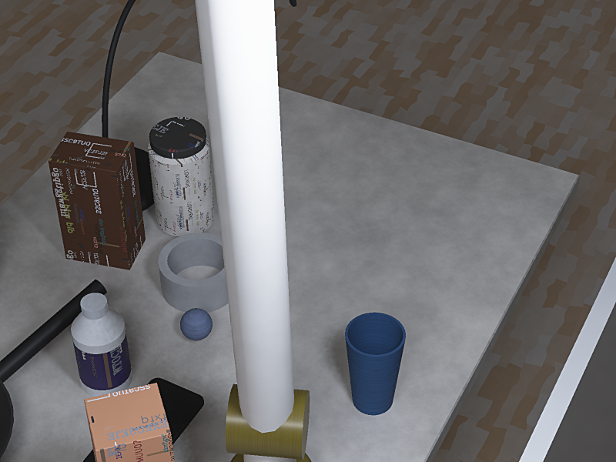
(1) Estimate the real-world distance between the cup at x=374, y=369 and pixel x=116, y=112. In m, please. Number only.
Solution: 0.70
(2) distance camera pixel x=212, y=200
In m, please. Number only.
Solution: 1.73
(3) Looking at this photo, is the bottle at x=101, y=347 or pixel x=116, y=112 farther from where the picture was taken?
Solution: pixel x=116, y=112
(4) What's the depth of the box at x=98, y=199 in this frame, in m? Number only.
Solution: 1.62
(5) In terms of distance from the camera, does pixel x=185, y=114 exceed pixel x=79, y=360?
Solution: Yes.
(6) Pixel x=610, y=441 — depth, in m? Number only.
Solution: 1.86
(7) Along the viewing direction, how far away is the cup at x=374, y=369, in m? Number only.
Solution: 1.44
